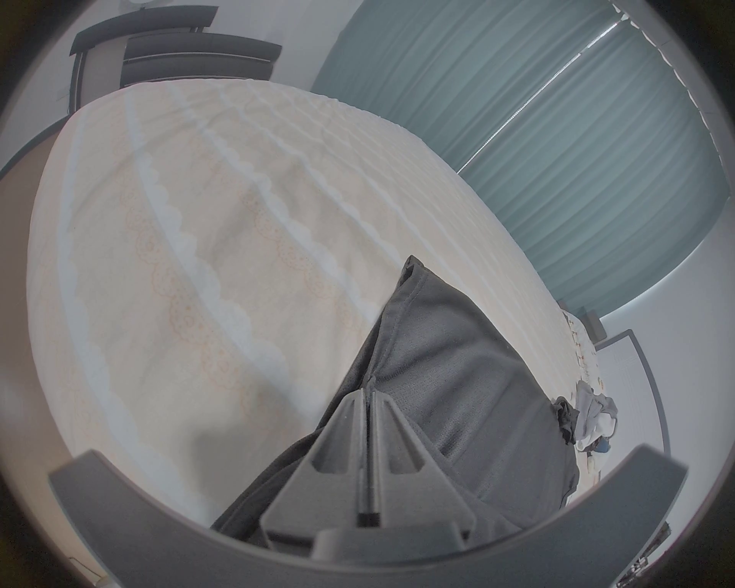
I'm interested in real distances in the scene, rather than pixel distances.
Distance of the point at (409, 201) relative to the point at (432, 180)? Use a full sentence. Between the point at (432, 180) and the point at (409, 201), the distance is 25.5cm.
Determine whether the point at (432, 180) is located at a distance greater than 20cm from the camera. True or false? true
Estimate, in the real 3D scene, the distance from the point at (493, 256) to the point at (275, 407). Use a full sentence. The point at (275, 407) lies at a distance from the point at (493, 256) of about 51.7cm.
Which one is less deep in the scene, the point at (441, 205) or the point at (275, 407)? Use a full sentence. Looking at the point at (441, 205) and the point at (275, 407), what sits nearer the lens is the point at (275, 407).
